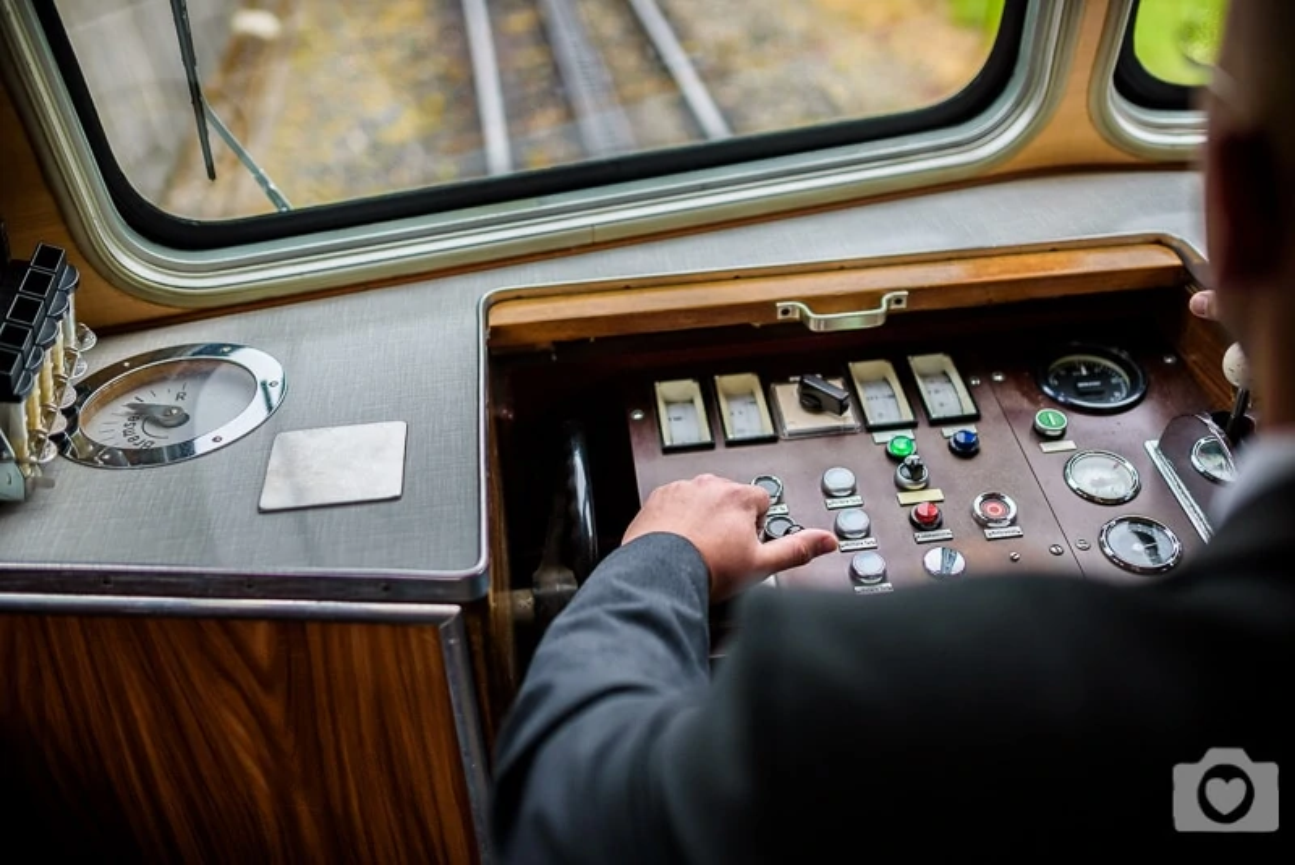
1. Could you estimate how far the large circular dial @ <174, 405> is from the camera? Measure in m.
1.72
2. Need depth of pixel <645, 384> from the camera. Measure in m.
1.85
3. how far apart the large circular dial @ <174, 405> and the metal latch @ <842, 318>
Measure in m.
0.68
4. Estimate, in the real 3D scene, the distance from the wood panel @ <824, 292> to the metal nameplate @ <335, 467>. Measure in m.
0.54
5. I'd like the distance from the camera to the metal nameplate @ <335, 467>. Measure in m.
1.61
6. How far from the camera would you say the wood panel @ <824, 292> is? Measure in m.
1.79
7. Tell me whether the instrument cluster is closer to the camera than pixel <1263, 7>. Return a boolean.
False
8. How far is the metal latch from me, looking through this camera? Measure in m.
1.80
